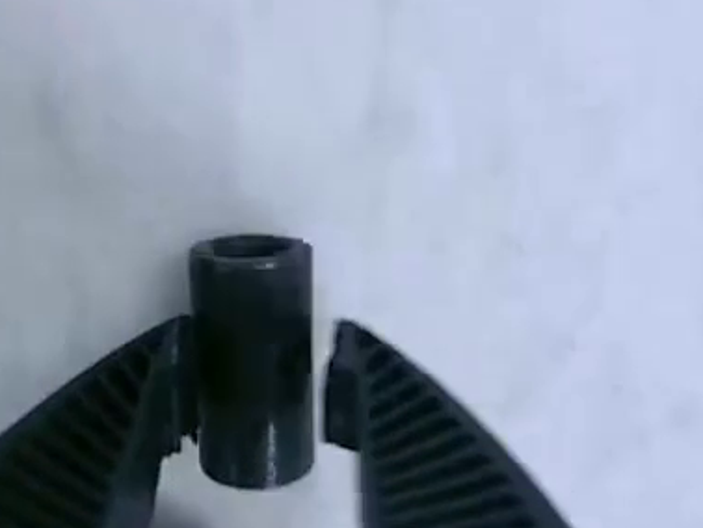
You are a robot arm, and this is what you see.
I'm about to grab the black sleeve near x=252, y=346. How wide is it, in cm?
Approx. 1.7 centimetres.
